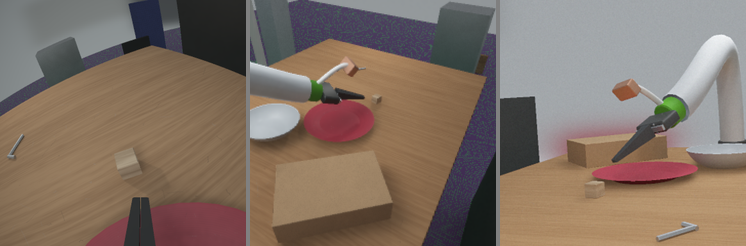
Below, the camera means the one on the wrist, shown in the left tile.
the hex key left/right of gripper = left
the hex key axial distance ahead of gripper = 0.165 m
